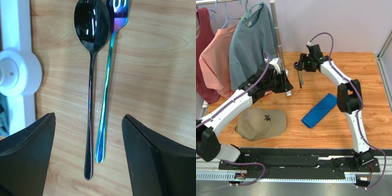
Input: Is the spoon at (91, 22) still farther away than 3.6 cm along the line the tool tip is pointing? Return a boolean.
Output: true
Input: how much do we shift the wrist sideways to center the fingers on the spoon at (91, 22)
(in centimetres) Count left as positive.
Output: -0.4
